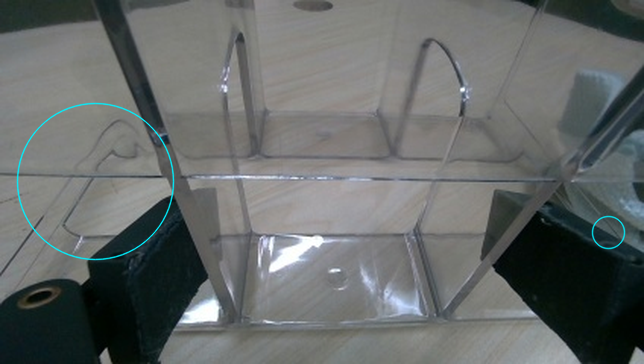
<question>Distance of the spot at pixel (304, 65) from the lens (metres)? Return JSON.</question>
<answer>{"answer_m": 0.290}</answer>
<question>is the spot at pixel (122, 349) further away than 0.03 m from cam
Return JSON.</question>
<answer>{"answer": true}</answer>
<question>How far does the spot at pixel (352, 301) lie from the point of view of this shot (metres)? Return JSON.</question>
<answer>{"answer_m": 0.137}</answer>
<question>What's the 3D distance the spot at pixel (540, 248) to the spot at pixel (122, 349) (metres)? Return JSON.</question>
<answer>{"answer_m": 0.091}</answer>
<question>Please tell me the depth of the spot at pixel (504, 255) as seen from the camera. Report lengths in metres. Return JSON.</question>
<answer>{"answer_m": 0.087}</answer>
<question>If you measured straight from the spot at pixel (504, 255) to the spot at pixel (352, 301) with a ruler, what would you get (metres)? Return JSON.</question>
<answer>{"answer_m": 0.069}</answer>
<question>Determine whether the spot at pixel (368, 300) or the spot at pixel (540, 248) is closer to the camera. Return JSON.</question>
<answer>{"answer": "spot at pixel (540, 248)"}</answer>
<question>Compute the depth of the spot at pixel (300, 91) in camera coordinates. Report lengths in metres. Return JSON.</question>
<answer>{"answer_m": 0.258}</answer>
